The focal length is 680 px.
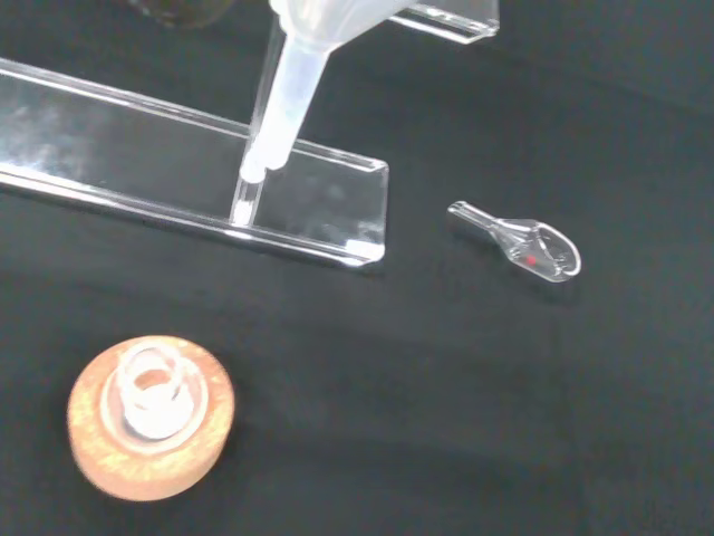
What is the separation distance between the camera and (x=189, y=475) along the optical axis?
33.7 cm

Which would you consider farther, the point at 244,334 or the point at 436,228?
the point at 436,228

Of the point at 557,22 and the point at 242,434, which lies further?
the point at 557,22

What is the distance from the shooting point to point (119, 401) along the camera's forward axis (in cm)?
32.9

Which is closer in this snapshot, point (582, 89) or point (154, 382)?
point (154, 382)

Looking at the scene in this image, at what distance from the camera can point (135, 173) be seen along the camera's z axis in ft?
1.49

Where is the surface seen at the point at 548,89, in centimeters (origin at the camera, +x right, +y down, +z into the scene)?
(18.1, -17.2, 65.9)

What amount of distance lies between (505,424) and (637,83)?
450 mm

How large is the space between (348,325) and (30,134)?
24.2 cm

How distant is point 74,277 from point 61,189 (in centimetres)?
6.6

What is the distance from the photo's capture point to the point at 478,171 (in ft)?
1.84

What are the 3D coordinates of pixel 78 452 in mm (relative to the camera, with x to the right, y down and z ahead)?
(-133, 87, 324)

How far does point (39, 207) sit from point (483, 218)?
12.00 inches

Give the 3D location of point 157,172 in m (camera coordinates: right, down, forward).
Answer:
(-0.136, -0.065, 0.461)

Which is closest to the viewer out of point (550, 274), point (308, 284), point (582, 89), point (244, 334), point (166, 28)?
point (244, 334)

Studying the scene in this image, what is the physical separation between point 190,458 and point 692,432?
13.46 inches

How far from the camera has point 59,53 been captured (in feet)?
1.64

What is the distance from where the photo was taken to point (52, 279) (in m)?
0.40

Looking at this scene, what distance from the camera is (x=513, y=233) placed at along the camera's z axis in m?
0.51

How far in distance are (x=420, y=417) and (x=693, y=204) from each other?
1.203ft

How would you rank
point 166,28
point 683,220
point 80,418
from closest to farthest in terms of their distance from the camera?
1. point 80,418
2. point 166,28
3. point 683,220

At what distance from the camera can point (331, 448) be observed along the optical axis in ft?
1.28

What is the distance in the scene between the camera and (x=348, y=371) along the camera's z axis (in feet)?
1.38
